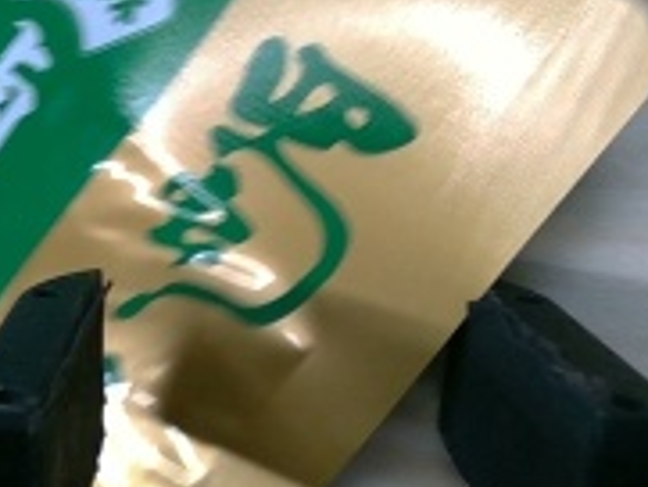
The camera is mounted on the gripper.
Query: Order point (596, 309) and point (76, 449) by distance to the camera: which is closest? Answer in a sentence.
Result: Looking at point (596, 309) and point (76, 449), what sits nearer the lens is point (76, 449).
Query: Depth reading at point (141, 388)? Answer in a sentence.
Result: The depth at point (141, 388) is 11.3 cm.
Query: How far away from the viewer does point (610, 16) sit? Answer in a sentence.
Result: Measured from the camera, point (610, 16) is 11.2 cm away.
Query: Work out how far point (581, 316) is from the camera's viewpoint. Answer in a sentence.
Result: In this image, the depth of point (581, 316) is roughly 10.9 cm.
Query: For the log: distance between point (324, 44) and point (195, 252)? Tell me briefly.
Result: Straight-line distance, point (324, 44) to point (195, 252): 3.7 cm.
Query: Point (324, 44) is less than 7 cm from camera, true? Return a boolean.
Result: false
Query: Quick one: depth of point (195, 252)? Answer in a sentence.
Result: Point (195, 252) appears at a camera distance of 11.6 cm.
